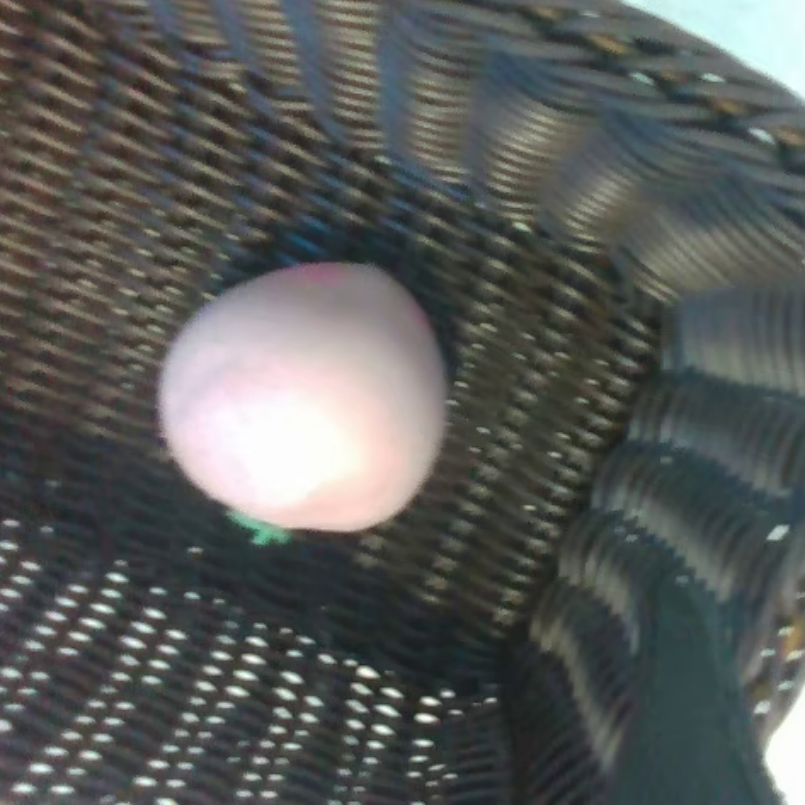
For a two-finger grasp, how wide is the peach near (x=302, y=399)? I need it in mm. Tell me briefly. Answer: 66 millimeters, roughly.
